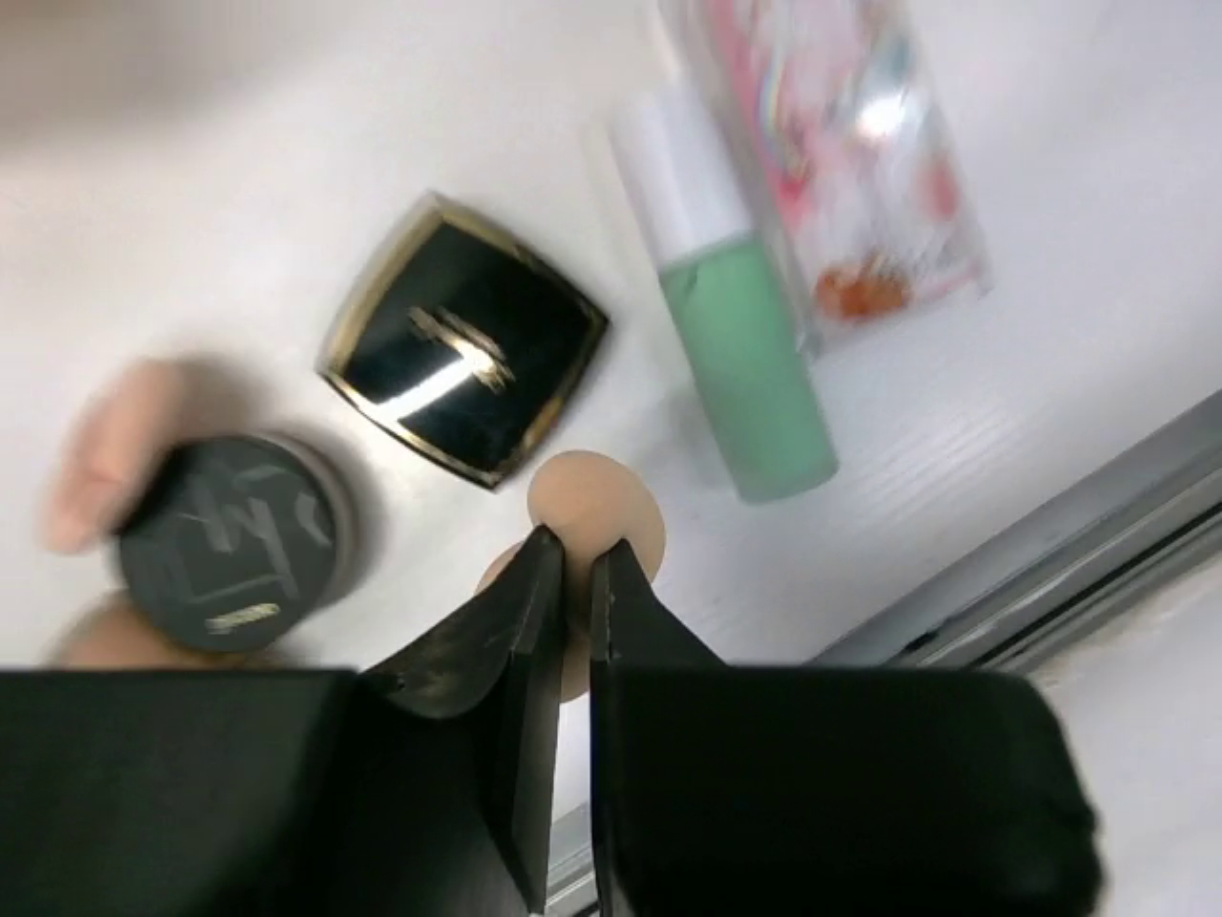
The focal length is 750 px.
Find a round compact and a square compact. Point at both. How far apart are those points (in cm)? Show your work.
Round compact: at (235, 545), depth ≈ 20.7 cm
Square compact: at (464, 342), depth ≈ 21.3 cm
Offset across the image ≈ 8.5 cm
Depth offset = 21.3 − 20.7 = 0.6 cm
Straight-line distance = √(offset across the image² + depth offset²) = √(8.5² + 0.6²) = 8.5 cm
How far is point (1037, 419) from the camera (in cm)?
23.8
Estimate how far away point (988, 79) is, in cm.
22.6
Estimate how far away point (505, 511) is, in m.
0.236
